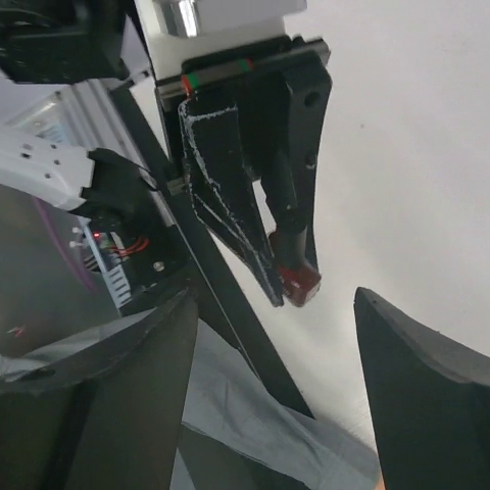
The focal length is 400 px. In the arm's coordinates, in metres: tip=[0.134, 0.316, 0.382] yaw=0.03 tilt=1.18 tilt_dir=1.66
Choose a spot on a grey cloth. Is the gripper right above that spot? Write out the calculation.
Grey cloth: at (230, 407)
Where the gripper would land: (320, 350)
Offset right in the picture ≈ -0.101 m
Offset up in the picture ≈ -0.066 m
Picture right, in the arm's axes = (cos(yaw), sin(yaw)) = (cos(0.03), sin(0.03)) = (1.000, 0.030)
Picture up, in the arm's axes = (-sin(yaw), cos(yaw)) = (-0.030, 1.000)
Move = offset right × picture right + offset up × picture up = -0.101 × (1.000, 0.030) + (-0.066) × (-0.030, 1.000) = (-0.099, -0.069) m
Target = tip + move = (0.134, 0.316) + (-0.099, -0.069) = (0.035, 0.247) m
Length of the move = √((-0.099)² + (-0.069)²) = 0.121 m
Lined up (within 0.02 m)? 0.121 ≥ 0.02, so no
